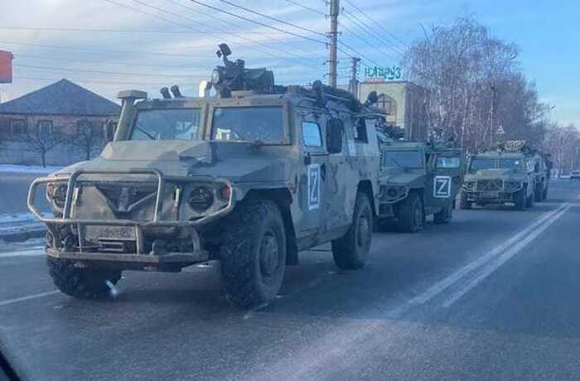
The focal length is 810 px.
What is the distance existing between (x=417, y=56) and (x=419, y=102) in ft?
9.04

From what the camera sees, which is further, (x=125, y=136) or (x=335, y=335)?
(x=125, y=136)

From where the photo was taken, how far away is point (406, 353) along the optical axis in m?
6.66

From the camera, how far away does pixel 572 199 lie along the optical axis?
37.8 metres

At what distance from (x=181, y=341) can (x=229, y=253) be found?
1.19 metres

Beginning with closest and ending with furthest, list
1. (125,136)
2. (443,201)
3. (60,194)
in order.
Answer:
(60,194), (125,136), (443,201)

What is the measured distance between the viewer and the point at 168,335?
279 inches

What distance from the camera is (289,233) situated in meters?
8.92

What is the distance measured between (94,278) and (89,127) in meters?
42.0

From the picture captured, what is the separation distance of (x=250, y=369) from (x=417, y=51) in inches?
1779

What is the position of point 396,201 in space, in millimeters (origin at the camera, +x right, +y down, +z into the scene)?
(2296, 241, 17562)

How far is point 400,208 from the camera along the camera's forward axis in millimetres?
17719

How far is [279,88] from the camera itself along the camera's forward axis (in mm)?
10211

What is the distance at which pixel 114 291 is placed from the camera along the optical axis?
30.1ft

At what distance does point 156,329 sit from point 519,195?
2186cm

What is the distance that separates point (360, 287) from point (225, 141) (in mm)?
2510

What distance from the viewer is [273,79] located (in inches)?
407

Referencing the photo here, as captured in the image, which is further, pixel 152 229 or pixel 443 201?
pixel 443 201

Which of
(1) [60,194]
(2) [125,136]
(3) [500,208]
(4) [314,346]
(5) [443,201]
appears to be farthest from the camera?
(3) [500,208]

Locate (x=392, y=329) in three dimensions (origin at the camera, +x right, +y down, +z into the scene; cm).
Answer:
(95, 129, 754)

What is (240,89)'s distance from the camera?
10.1 meters

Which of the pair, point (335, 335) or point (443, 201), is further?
point (443, 201)

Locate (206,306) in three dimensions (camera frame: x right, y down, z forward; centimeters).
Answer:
(-86, 120, 844)
